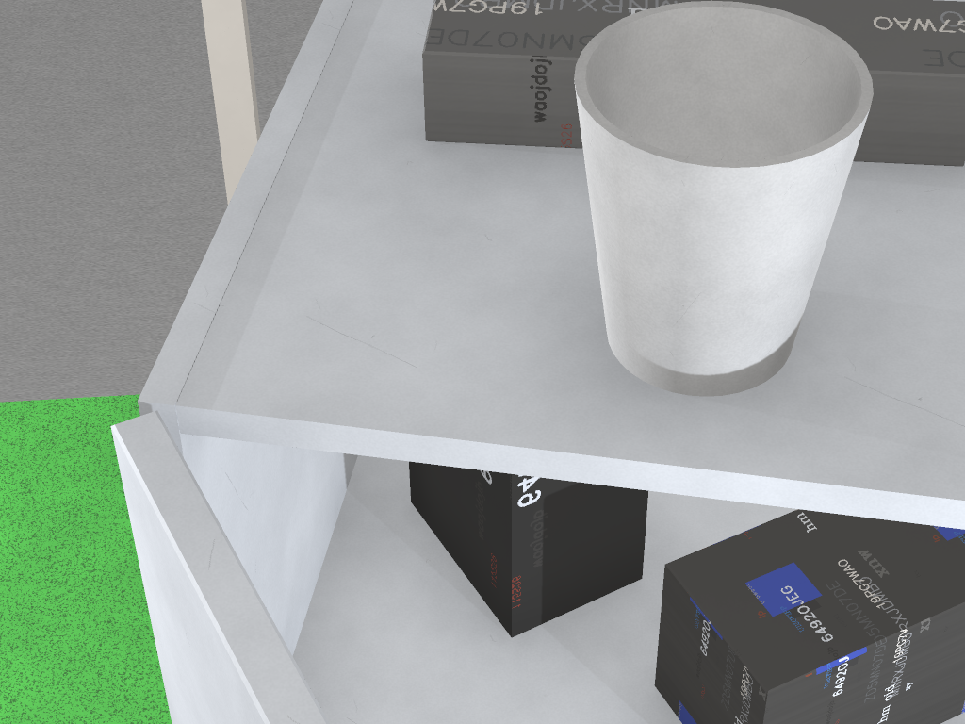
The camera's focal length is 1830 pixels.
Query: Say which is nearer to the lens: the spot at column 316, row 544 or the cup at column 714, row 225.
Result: Looks like the cup at column 714, row 225.
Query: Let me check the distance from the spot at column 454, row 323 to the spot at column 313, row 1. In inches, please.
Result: Straight line: 106.1 in.
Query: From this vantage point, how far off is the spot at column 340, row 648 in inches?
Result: The camera is 28.0 in from the spot at column 340, row 648.
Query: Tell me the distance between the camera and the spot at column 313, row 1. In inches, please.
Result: It's about 124.4 in away.
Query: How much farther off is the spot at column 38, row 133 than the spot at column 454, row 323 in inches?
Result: 91.7 in, approximately.
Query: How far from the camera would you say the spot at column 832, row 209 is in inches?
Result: Depth: 19.3 in.
